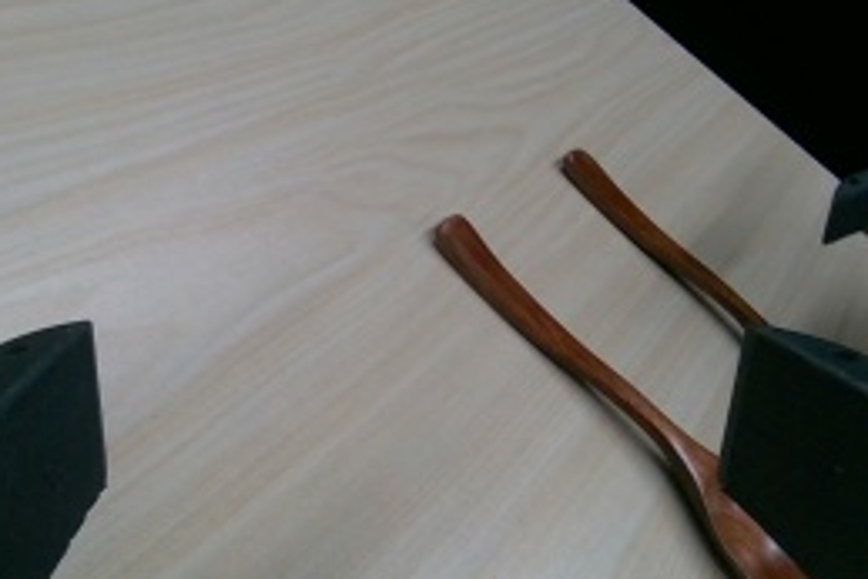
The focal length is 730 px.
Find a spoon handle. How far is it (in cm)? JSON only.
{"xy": [692, 460], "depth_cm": 22.8}
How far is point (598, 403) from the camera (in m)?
0.243
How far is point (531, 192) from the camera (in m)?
0.301
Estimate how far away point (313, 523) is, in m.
0.180
